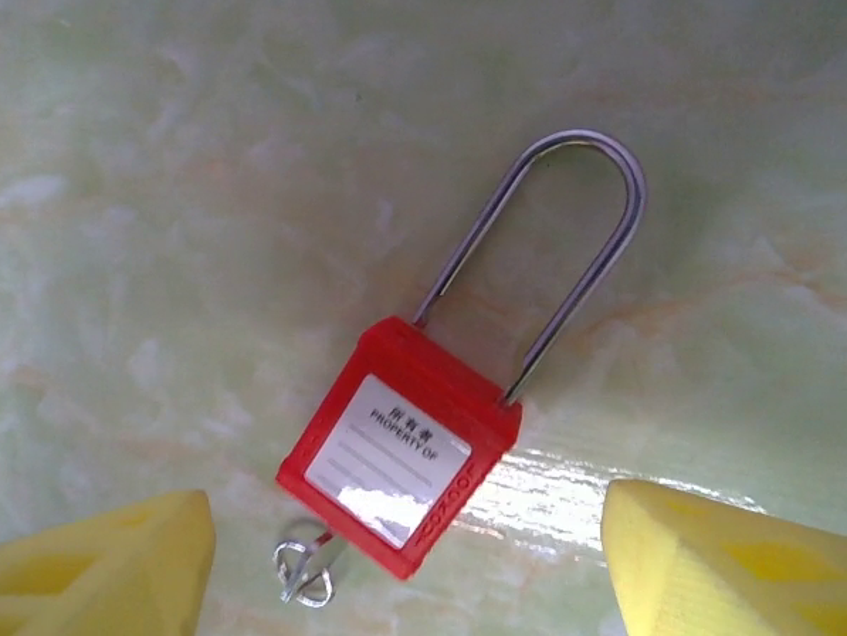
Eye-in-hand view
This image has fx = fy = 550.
In image terms, the vertical direction the long steel shackle @ [549, 239] must move to reach the red padlock @ [393, 466] is down.
Horizontally in the image, the long steel shackle @ [549, 239] is, relative to the red padlock @ [393, 466], to the right.
From the camera's view, relative to the long steel shackle @ [549, 239], the small key @ [305, 568] is on the left.
Sliding the long steel shackle @ [549, 239] over to the small key @ [305, 568] would move it in the image in this vertical direction: down.
